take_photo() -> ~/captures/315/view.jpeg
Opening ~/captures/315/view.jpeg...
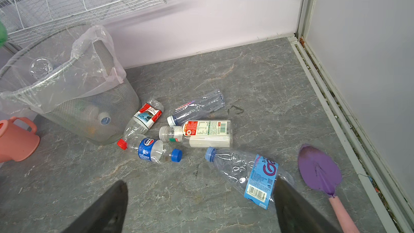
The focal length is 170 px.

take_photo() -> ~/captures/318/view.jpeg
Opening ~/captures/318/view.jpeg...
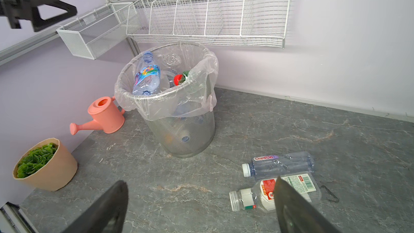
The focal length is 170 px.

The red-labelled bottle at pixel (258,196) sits 0.412 metres from the gripper's fingertips.
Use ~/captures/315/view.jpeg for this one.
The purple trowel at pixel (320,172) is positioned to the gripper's right.
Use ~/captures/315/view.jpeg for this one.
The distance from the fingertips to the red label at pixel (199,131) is 0.354 metres.
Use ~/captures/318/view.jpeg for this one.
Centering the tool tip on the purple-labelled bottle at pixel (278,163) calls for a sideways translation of 0.209 metres to the right.
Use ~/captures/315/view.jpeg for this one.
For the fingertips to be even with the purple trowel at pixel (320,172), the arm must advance 0.184 metres.
